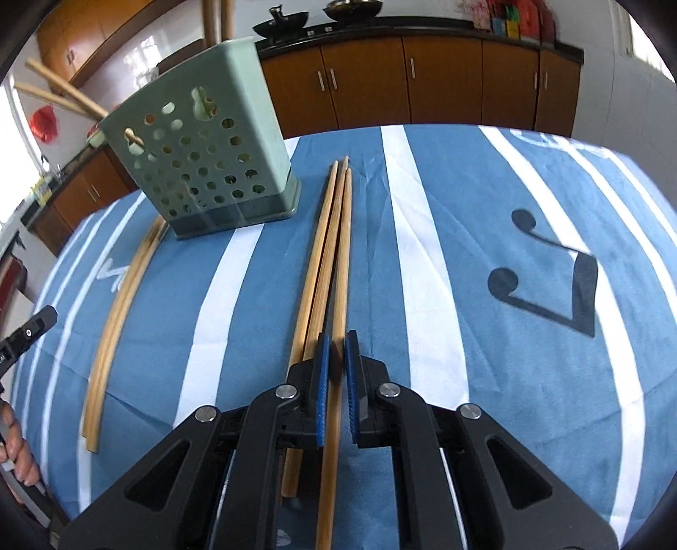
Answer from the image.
The green holder at 199,140 is how far from the camera?
14.6 cm
Any idea how far the green holder at 199,140 is from the point at 259,166?
5.0 cm
The point at 551,259 — depth?
13.7 cm
